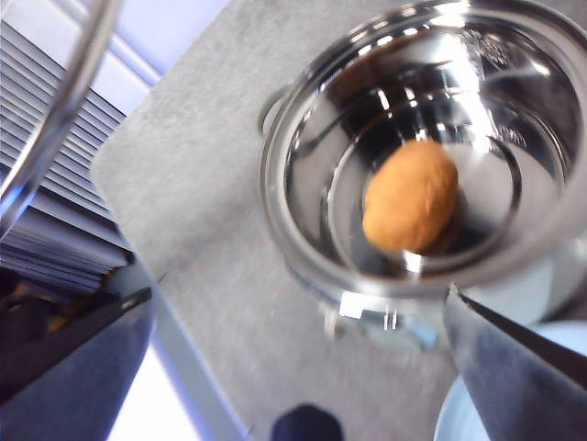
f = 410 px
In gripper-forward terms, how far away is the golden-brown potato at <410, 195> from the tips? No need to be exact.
7 in
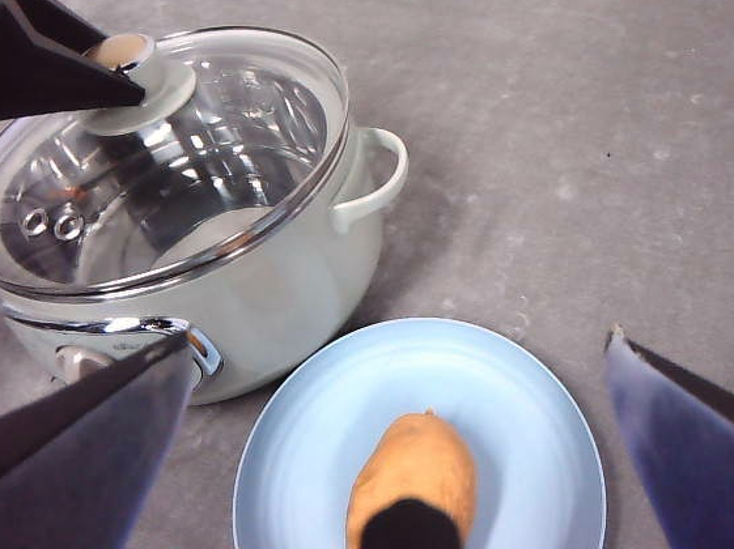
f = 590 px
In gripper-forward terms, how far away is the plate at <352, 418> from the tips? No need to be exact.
7 in
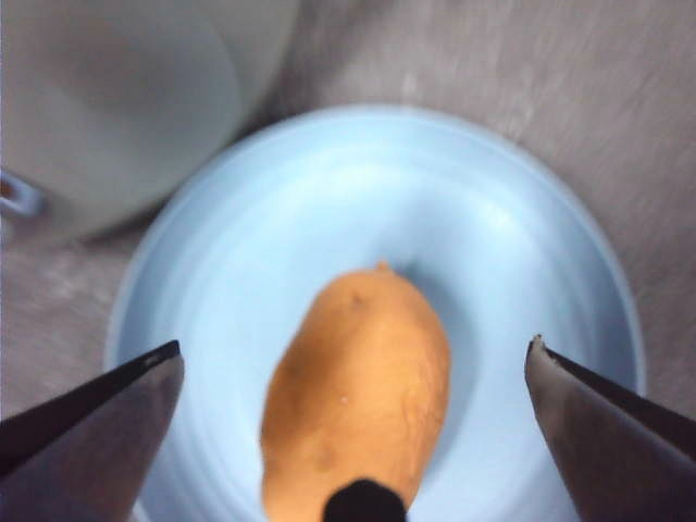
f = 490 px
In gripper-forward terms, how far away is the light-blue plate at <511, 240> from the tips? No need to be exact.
3 in
